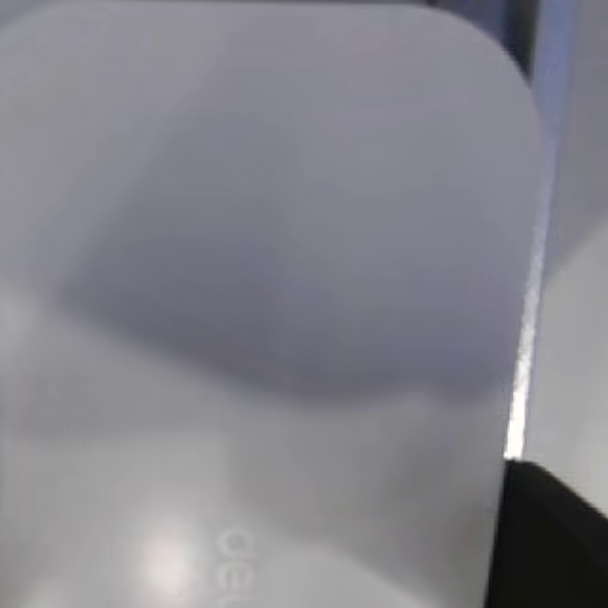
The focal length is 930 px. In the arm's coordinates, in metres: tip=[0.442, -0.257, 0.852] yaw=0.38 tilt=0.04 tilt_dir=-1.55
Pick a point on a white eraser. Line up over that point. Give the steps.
White eraser: pixel (237, 383)
Spot straight below the gripper: (222, 522)
Error right in the image ≈ 0.002 m
Error up in the image ≈ 0.026 m
Image right, in the arm's axes = (cos(yaw), sin(yaw)) = (cos(0.38), sin(0.38)) = (0.929, 0.371)
Image up, in the arm's axes = (-sin(yaw), cos(yaw)) = (-0.371, 0.929)
Move = error right × image right + error up × image up = 0.002 × (0.929, 0.371) + 0.026 × (-0.371, 0.929) = (-0.008, 0.025) m
Target = tip + move = (0.442, -0.257) + (-0.008, 0.025) = (0.434, -0.232) m
Length of the move = √((-0.008)² + 0.025²) = 0.026 m
Lined up already (within 0.02 m)? 0.026 ≥ 0.02, so no
